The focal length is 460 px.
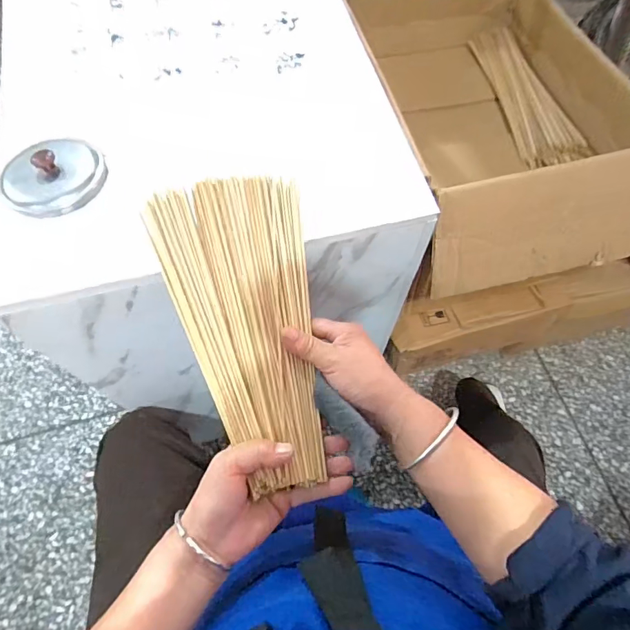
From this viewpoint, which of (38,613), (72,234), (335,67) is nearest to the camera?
(72,234)

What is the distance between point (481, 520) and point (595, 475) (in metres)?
0.90

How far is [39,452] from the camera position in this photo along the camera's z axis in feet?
3.45

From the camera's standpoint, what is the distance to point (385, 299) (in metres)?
0.62

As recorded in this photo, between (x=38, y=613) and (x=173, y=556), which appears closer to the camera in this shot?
(x=173, y=556)

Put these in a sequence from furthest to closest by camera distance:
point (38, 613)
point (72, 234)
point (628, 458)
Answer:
1. point (628, 458)
2. point (38, 613)
3. point (72, 234)

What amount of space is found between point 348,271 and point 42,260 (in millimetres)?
327

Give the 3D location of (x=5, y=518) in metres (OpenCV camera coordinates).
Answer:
(-0.673, 0.444, 0.993)

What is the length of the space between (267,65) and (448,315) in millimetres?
510

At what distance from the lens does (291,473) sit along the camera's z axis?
1.213 feet

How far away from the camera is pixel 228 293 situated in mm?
414

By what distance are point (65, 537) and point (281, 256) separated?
0.93 m

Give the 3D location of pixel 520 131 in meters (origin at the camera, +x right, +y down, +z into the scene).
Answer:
(0.308, -0.275, 0.685)

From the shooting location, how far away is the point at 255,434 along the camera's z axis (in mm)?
374

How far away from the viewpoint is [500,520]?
31.6 cm

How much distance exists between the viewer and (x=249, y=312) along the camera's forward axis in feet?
1.34

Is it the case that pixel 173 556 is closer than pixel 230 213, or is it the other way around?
pixel 173 556

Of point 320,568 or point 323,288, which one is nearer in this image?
point 320,568

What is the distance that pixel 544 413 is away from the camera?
3.572ft

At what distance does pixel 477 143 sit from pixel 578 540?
57.8 cm

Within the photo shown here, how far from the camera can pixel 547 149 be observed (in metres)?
0.66

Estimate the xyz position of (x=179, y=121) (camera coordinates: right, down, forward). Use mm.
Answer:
(-160, -228, 538)

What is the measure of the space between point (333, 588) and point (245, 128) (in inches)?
18.75
